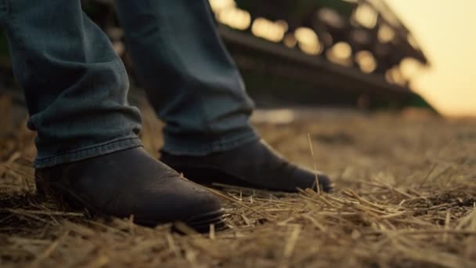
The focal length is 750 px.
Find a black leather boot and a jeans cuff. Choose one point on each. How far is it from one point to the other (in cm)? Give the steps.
Black leather boot: at (132, 190), depth ≈ 112.1 cm
Jeans cuff: at (88, 152), depth ≈ 115.6 cm
Gap in the image plane ≈ 9.1 cm
Depth gap = 115.6 - 112.1 = 3.5 cm
Straight-line distance = √(gap in the image plane² + depth gap²) = √(9.1² + 3.5²) = 9.7 cm
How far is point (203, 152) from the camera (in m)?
1.417
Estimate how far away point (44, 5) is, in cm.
115.0
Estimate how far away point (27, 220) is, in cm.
111.5
